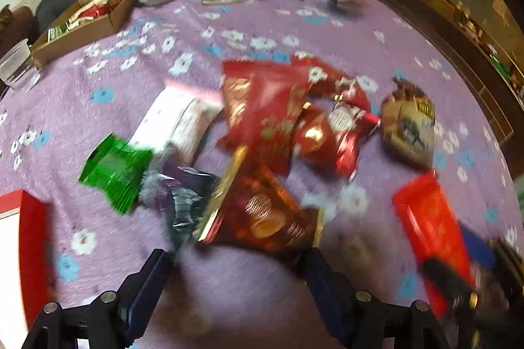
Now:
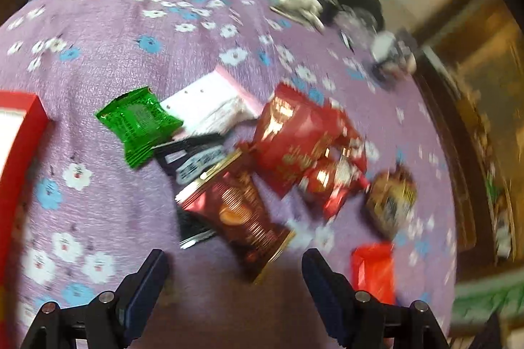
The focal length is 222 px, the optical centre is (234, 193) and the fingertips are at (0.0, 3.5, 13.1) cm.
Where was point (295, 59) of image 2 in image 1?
[246, 35]
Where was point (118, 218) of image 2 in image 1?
[130, 266]
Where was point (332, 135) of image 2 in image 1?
[303, 85]
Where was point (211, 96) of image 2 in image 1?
[168, 112]
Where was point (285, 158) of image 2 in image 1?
[264, 133]
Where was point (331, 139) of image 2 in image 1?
[304, 90]
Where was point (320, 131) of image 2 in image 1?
[286, 88]
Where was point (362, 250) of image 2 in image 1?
[401, 192]
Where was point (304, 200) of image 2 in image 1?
[310, 167]
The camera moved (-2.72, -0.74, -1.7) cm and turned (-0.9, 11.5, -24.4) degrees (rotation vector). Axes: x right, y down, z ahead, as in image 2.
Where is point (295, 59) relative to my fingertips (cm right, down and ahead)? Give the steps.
Match in image 1: (246, 35)
Lens distortion: too large to triangulate
Depth: about 22.3 cm
Right of the camera: about 7.4 cm
Down from the camera: about -16.0 cm
Offset = (right, down, depth) - fingertips = (7.4, -16.0, 22.3) - (0.0, 3.5, 13.1) = (7.4, -19.5, 9.2) cm
If I closed now, would that point be between the fingertips? no
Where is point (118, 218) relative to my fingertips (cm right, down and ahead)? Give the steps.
Match in image 1: (130, 266)
Lens distortion: significant, but it mostly cancels in the depth
Corrected for the turn = (130, 266) rotated by (0.9, -11.5, 24.4) degrees = (46, 206)
Parallax in x = 46 - 118 = -72 px
Pixels from centre = 46 - 234 = -188 px
Depth = (focal length * move right - pixels from centre * move ahead) / parallax = (222 * (-2.72) - (-188) * (-1.7)) / (-72) = (-603.84 - 319.6) / (-72) = -923.44 / (-72) = 12.8 cm
Right of the camera: about -7.4 cm
Down from the camera: about 1.6 cm
Offset = (right, down, depth) - fingertips = (-7.4, 1.6, 12.8) - (0.0, 3.5, 13.1) = (-7.4, -1.9, -0.3) cm
If I closed now, would that point be between the fingertips? no
